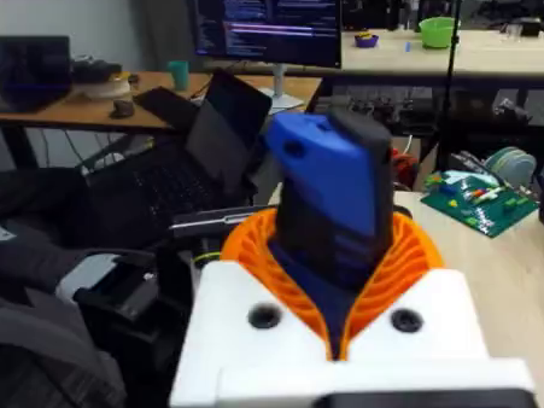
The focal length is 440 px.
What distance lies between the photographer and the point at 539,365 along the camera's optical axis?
48.6 centimetres

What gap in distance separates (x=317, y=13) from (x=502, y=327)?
2.945 ft

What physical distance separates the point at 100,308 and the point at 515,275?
54.5 cm

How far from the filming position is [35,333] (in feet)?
1.476

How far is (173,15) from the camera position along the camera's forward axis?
115.43 inches

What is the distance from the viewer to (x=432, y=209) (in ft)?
2.498

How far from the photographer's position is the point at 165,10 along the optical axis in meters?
2.930

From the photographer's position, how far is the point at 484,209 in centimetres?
75.4

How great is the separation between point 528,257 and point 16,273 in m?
0.655

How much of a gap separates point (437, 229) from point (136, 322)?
1.707 feet

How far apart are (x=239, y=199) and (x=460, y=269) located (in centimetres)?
45.5

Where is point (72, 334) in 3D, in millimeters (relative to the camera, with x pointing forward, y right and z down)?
(417, -176, 117)

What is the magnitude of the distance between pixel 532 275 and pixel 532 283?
16 mm

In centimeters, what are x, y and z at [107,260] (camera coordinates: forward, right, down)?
(41.6, -14.6, 5.0)

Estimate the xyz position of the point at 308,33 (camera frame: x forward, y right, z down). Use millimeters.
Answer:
(1162, 97, -455)

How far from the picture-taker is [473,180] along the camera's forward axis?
2.732ft

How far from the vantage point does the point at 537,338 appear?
0.516 metres

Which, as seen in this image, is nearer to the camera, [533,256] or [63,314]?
[63,314]

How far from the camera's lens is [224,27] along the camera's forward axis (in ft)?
4.164

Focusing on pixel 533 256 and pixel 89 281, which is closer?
pixel 89 281
